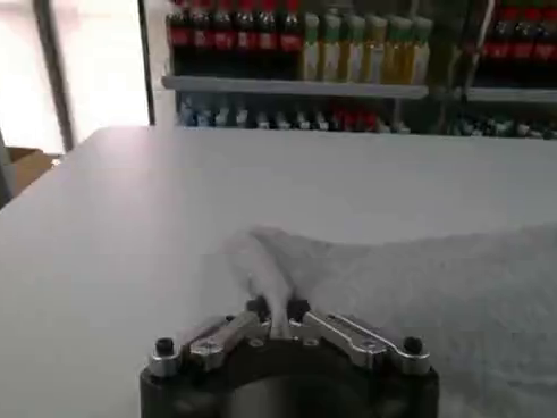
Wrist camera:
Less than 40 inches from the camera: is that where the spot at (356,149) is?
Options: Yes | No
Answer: Yes
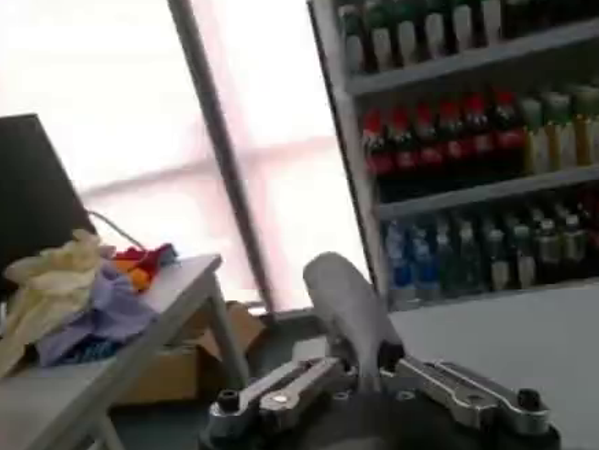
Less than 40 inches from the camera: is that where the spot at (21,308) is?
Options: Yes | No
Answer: Yes
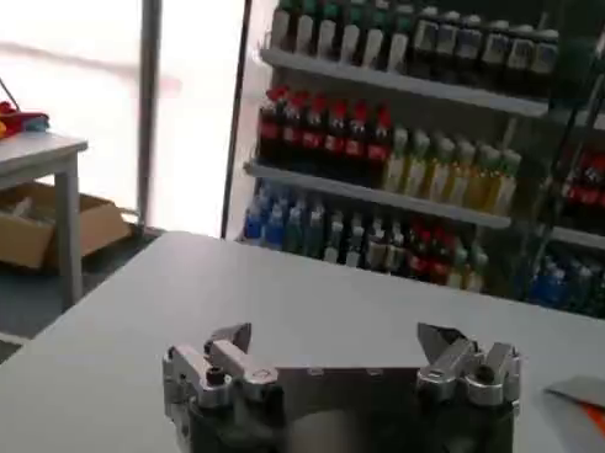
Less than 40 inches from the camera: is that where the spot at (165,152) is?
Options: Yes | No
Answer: No
